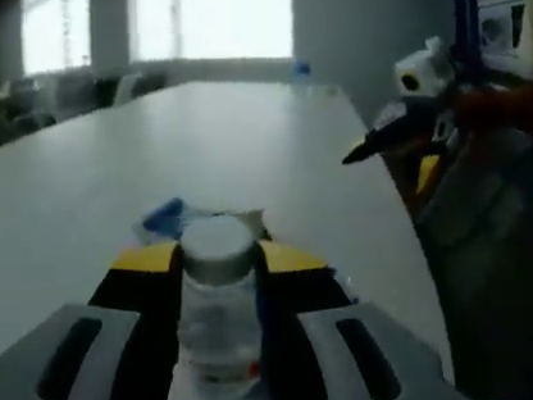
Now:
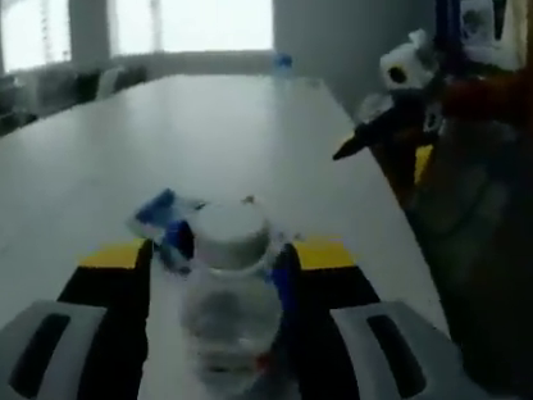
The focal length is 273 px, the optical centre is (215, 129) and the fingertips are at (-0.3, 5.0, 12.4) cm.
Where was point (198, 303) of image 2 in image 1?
[187, 317]
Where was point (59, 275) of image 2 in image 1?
[73, 279]
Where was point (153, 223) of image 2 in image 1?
[158, 232]
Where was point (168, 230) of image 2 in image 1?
[175, 238]
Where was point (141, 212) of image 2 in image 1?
[147, 220]
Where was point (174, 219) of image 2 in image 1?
[181, 228]
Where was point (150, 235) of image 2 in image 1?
[161, 241]
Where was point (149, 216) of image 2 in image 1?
[154, 224]
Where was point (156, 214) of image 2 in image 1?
[163, 223]
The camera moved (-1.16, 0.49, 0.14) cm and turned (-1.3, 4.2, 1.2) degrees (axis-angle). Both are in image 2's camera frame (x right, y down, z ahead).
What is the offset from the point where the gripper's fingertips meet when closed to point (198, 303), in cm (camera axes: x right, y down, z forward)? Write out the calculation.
In image 1: (187, 317)
Lens distortion: significant, but it mostly cancels in the depth
With the camera's turn undone = (187, 317) rotated by (1.3, -4.2, -1.2) degrees = (171, 311)
Shift in x = 171 − 198 = -27 px
Pixels from centre = 171 − 215 = -44 px
Depth = (focal length × move right − pixels from centre × move ahead) ÷ shift = (273 × (-1.16) − (-44) × 0.14) ÷ (-27) = (-316.68 − (-6.16)) ÷ (-27) = -310.52 ÷ (-27) = 11.5 cm
Right of the camera ≈ -0.8 cm
Down from the camera ≈ 8.6 cm
Offset = (right, down, depth) − fingertips = (-0.8, 8.6, 11.5) − (-0.3, 5.0, 12.4) = (-0.5, 3.6, -0.9) cm
Between the fingers? no
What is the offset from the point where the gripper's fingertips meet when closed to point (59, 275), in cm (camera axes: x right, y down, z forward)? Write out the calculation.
In image 1: (73, 279)
Lens distortion: too large to triangulate
Estimated depth ≈ 25.6 cm
Right of the camera ≈ -18.9 cm
Down from the camera ≈ 17.7 cm
Offset = (right, down, depth) − fingertips = (-18.9, 17.7, 25.6) − (-0.3, 5.0, 12.4) = (-18.6, 12.7, 13.2) cm
Between the fingers? no
